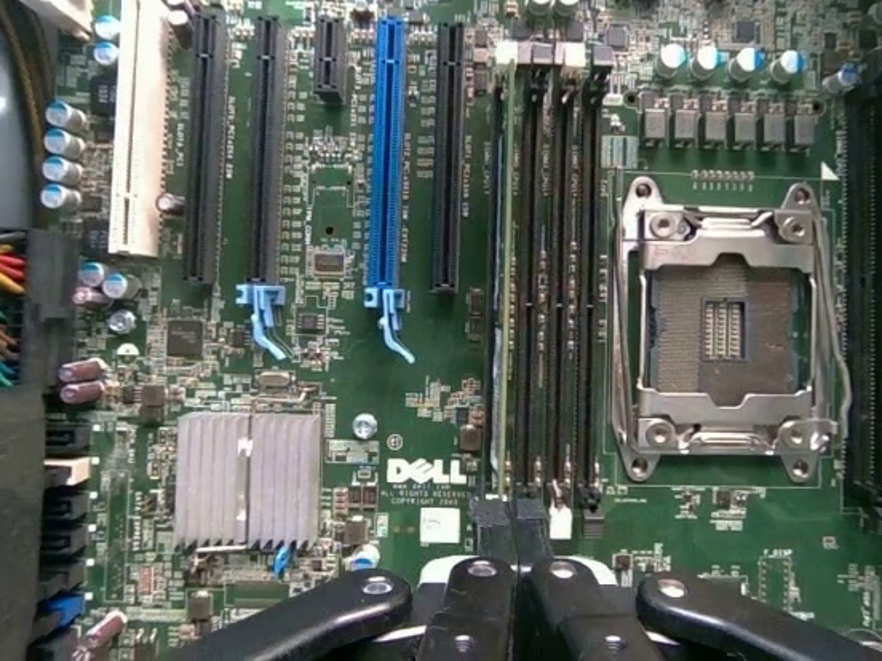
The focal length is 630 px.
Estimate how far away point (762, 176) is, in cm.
22.0
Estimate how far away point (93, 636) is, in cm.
20.1
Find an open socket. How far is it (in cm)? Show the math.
Pixel: (727, 316)
Edges: (728, 454), (732, 209)
Apparent size = √((732 − 728)² + (454 − 209)²) = 245 px
True size ≈ 8.3 cm
Distance = focal length × true size / apparent size = 630 × 8.3 / 245 = 21.3 cm
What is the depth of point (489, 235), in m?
0.215
